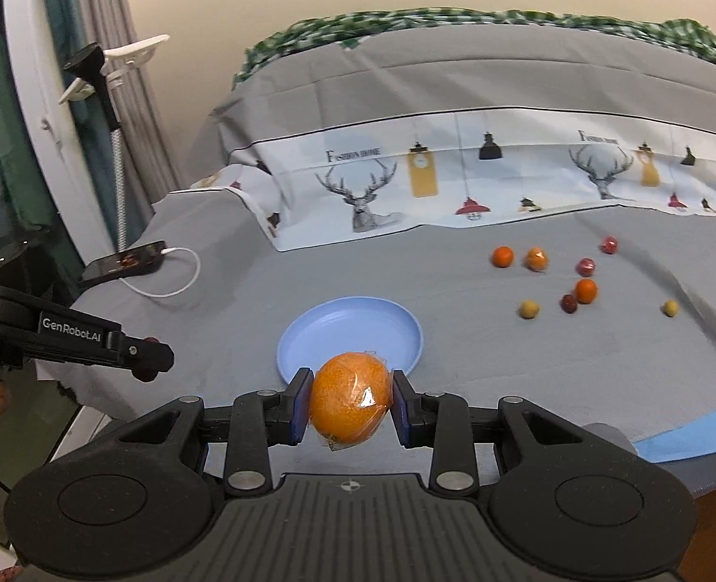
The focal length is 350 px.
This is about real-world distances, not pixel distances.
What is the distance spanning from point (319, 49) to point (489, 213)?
0.570 m

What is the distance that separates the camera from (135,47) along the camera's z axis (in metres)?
0.596

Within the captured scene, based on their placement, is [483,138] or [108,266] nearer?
[108,266]

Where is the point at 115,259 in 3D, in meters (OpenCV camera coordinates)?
(-0.397, -0.053, 0.482)

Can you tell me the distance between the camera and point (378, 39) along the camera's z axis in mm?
685

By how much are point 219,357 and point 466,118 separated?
69.5 cm

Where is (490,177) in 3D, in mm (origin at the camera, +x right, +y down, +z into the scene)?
(309, -264, 756)

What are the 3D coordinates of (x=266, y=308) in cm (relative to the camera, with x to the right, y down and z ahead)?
(-15.7, 3.0, 59.4)

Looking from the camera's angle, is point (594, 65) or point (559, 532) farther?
point (594, 65)

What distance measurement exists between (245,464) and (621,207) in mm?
866

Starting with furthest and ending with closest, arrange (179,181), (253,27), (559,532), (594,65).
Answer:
(179,181), (253,27), (594,65), (559,532)

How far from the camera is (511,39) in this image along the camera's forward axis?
0.616m

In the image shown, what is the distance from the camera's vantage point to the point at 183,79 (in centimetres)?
90.7

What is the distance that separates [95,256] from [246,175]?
0.741m

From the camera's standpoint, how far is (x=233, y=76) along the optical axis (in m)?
0.890

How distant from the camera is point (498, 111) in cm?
67.9

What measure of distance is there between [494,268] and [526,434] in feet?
1.827

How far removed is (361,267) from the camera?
2.166 feet

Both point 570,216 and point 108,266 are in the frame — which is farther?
point 570,216

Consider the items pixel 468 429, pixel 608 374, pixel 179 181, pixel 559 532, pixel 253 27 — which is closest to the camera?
pixel 559 532

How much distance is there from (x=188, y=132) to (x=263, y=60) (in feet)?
1.339

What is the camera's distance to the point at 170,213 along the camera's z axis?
63.5 centimetres

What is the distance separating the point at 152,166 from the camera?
3.136 ft
